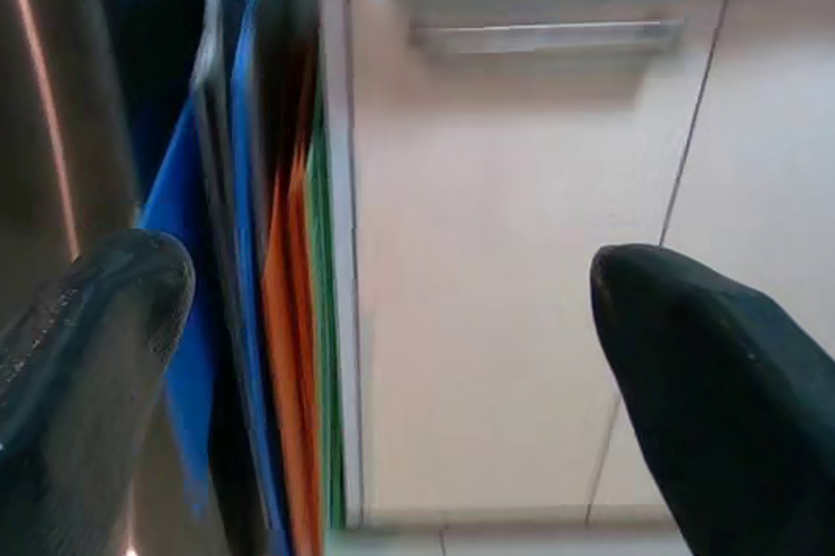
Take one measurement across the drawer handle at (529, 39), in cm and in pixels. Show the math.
Actual span: about 21.5 cm
Edge pixels: (414, 43), (680, 35)
Span in the image = sqrt((680 - 414)^2 + (43 - 35)^2) = 266 px
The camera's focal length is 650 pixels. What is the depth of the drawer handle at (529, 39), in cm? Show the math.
Distance from the camera = focal length * actual span / span in the image = 650 * 21.5 / 266 = 52.5 cm
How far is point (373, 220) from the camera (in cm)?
61.4
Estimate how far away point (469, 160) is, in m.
0.578
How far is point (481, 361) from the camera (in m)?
0.705
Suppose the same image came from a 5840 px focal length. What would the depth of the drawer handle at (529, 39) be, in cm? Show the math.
Distance from the camera = focal length * actual span / span in the image = 5840 * 21.5 / 266 = 472.0 cm
